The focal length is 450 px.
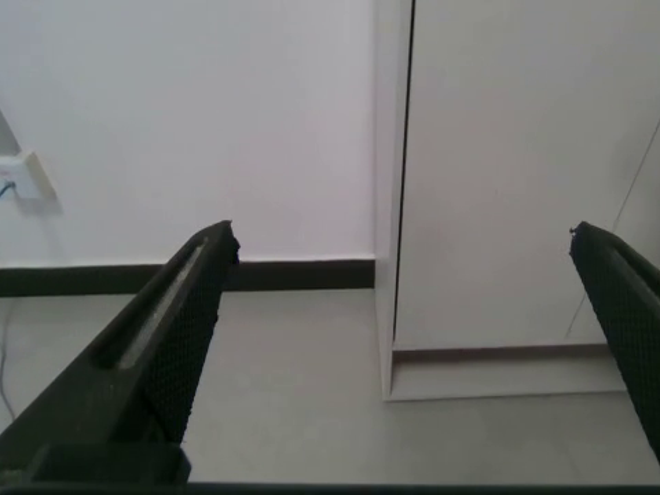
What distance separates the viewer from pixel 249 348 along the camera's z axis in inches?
27.32

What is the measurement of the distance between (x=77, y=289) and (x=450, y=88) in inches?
27.04

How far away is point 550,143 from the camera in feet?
1.22

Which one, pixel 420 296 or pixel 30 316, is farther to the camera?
pixel 30 316

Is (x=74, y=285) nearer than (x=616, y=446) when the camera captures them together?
No

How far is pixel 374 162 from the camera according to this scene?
63.4 cm

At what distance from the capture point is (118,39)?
555 mm

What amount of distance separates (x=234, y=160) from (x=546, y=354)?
53.5 centimetres

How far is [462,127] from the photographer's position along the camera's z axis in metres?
0.36

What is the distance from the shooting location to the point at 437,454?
1.852ft

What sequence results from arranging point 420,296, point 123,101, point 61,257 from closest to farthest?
point 420,296 → point 123,101 → point 61,257

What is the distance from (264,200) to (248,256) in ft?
0.35

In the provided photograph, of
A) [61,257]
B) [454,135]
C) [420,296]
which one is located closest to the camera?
[454,135]

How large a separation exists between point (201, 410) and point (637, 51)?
0.63 metres

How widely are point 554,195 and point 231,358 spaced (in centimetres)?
50.0

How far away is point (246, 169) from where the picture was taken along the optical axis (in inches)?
25.57

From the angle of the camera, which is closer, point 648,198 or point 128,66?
point 648,198

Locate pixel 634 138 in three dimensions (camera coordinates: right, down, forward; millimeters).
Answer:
(264, -95, 367)

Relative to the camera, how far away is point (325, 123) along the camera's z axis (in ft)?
1.98

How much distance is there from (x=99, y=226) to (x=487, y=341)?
58.5 cm

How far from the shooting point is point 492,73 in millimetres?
337

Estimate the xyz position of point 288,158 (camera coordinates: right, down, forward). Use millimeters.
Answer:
(-57, -124, 638)

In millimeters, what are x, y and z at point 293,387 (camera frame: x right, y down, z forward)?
(-51, 199, 645)
